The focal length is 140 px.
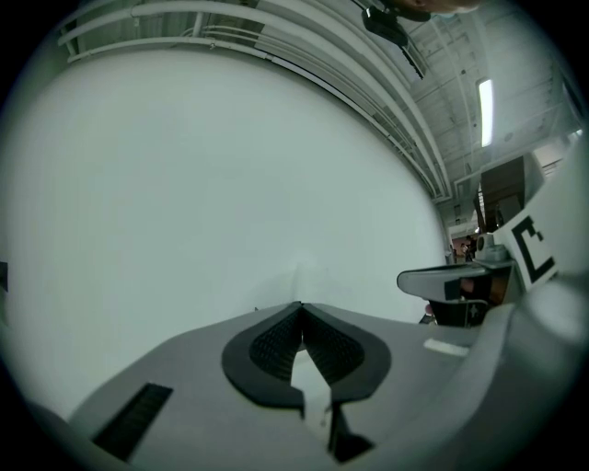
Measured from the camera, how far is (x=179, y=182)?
0.911ft

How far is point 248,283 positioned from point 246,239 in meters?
0.109

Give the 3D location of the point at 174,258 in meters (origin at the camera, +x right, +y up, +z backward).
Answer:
(-0.266, -0.050, -0.245)

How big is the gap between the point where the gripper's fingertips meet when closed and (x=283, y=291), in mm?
264

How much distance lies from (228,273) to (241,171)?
285mm

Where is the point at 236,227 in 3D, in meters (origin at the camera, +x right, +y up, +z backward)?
(-0.149, 0.018, -0.330)

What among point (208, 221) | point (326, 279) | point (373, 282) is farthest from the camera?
point (373, 282)

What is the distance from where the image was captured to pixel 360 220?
23.75 inches

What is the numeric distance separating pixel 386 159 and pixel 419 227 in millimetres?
789

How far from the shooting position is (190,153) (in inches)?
11.93

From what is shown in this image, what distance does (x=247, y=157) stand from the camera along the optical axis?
1.271 feet

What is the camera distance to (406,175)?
1.415 metres

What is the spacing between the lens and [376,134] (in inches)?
47.54

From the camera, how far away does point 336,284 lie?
17.65 inches

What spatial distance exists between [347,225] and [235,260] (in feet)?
1.427

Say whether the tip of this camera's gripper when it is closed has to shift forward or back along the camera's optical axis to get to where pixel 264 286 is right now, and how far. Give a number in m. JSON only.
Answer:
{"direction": "forward", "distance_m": 0.222}

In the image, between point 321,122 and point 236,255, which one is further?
point 321,122

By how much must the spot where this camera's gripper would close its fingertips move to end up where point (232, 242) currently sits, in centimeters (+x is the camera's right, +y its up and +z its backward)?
(-16.1, 3.6, -20.8)

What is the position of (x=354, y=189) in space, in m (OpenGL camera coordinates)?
(0.294, 0.230, -0.644)

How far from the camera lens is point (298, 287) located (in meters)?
0.376

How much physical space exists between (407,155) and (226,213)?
85.43 inches

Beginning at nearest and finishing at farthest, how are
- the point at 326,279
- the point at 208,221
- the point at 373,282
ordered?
the point at 208,221 < the point at 326,279 < the point at 373,282

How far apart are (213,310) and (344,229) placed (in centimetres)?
49.9

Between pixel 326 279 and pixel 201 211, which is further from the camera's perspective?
pixel 326 279

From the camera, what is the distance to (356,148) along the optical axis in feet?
2.620

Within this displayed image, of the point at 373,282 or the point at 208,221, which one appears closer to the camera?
the point at 208,221

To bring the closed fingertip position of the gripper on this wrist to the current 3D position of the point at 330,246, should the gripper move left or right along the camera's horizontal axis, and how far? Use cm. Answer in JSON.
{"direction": "right", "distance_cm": 11.4}
